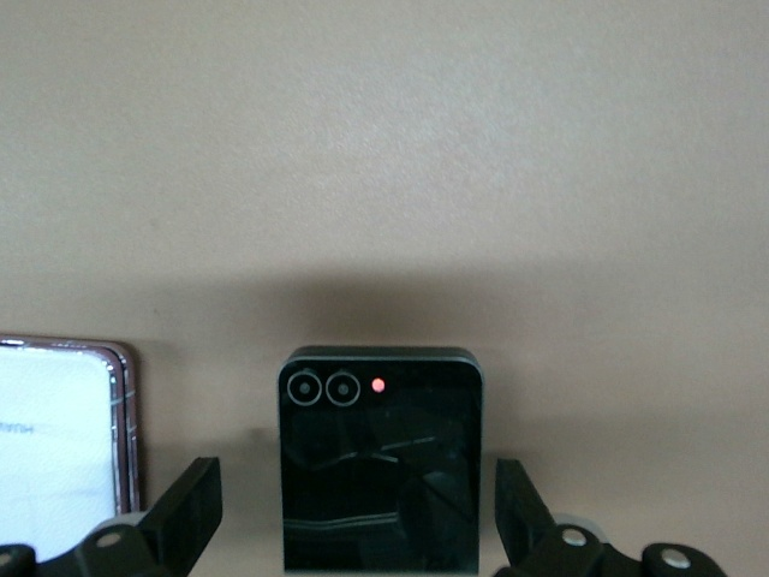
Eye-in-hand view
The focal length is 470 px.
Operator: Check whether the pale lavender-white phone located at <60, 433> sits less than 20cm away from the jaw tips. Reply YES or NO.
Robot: YES
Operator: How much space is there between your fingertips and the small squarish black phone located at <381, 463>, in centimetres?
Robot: 1.1cm
